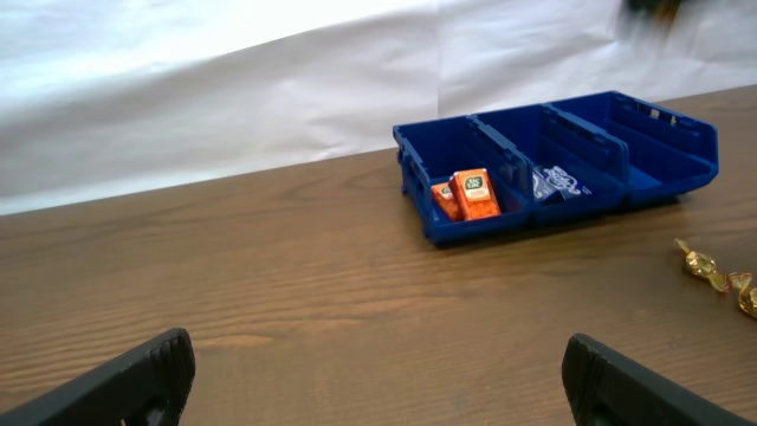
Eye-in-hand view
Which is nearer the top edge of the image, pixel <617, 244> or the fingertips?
Pixel <617, 244>.
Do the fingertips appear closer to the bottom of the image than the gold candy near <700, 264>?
Yes.
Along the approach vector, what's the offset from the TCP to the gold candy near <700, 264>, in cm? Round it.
22 centimeters.
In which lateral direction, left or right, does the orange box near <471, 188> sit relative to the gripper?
Right.
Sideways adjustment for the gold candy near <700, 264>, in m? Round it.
Right by 0.27 meters.
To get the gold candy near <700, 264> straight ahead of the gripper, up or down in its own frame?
Down.
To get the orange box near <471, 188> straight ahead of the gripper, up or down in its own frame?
Down.
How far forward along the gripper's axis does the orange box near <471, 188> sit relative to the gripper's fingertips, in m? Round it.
0.30 meters.
